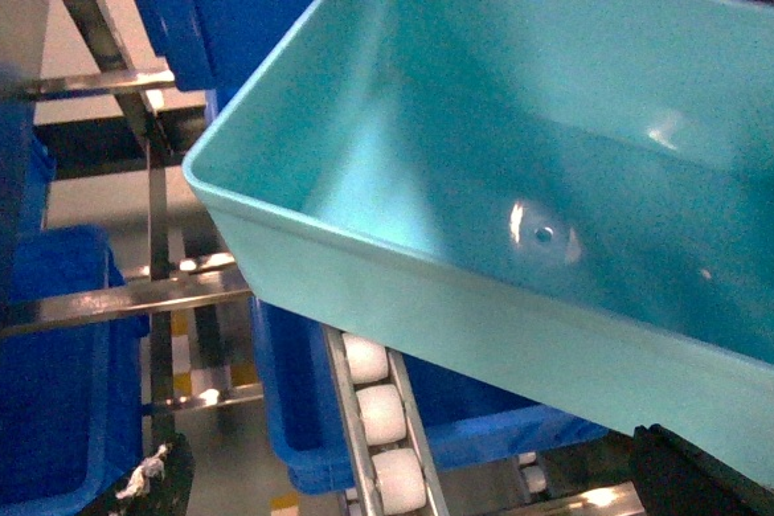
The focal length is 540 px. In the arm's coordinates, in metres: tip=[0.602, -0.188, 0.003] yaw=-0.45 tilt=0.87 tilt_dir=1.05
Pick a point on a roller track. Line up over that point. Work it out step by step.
Roller track: pixel (393, 491)
Spot straight below the gripper: (367, 485)
Error right in the image ≈ 0.012 m
Error up in the image ≈ -0.003 m
Image right, in the arm's axes = (cos(yaw), sin(yaw)) = (cos(-0.45), sin(-0.45)) = (0.900, -0.435)
Image up, in the arm's axes = (-sin(yaw), cos(yaw)) = (0.435, 0.900)
Move = error right * image right + error up * image up = 0.012 * (0.900, -0.435) + (-0.003) * (0.435, 0.900) = (0.009, -0.008) m
Goal = tip + move = (0.602, -0.188) + (0.009, -0.008) = (0.611, -0.196) m
Distance to move = sqrt(0.009^2 + (-0.008)^2) = 0.012 m
Already lined up (within 0.02 m)? 0.012 < 0.02, so yes
